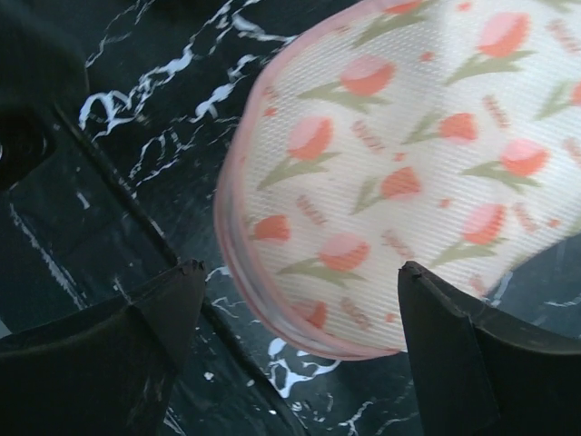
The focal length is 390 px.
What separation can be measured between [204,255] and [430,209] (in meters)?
0.152

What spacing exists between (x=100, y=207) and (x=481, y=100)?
9.95 inches

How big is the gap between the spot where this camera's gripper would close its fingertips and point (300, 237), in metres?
0.076

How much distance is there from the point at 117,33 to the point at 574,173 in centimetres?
29.8

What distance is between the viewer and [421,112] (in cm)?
21.5

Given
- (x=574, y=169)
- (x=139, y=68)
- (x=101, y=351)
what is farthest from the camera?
(x=139, y=68)

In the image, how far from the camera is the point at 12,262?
11.24 inches

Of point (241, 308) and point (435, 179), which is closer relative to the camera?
point (435, 179)

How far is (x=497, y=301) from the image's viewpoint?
259mm

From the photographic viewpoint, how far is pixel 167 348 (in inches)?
4.45

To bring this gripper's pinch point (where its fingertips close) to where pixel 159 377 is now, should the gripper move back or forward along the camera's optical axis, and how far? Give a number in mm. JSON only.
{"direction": "back", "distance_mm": 42}

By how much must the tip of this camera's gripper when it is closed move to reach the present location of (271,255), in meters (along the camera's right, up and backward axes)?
(-0.013, -0.002, -0.072)

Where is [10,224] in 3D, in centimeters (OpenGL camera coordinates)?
(-19.3, -0.5, -28.4)

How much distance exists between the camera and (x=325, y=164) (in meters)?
0.222

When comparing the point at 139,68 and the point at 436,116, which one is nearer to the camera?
the point at 436,116

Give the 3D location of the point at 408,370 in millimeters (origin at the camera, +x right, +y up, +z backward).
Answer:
(82, -107, -268)

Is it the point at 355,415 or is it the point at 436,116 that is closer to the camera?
the point at 436,116

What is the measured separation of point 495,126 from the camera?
8.31 inches

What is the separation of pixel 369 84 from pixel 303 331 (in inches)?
5.65

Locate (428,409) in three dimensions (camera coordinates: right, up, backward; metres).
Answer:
(0.039, -0.053, -0.106)

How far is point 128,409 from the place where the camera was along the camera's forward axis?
0.090 metres

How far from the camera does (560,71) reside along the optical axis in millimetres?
203

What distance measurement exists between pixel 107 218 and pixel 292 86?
0.159 metres

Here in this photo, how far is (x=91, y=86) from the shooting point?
0.893 feet

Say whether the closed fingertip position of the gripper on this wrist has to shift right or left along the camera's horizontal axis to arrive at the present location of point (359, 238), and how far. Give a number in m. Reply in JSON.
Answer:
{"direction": "right", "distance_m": 0.037}

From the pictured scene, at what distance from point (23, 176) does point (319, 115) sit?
210 millimetres

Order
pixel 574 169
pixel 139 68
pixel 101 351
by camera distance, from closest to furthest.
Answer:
pixel 101 351 → pixel 574 169 → pixel 139 68
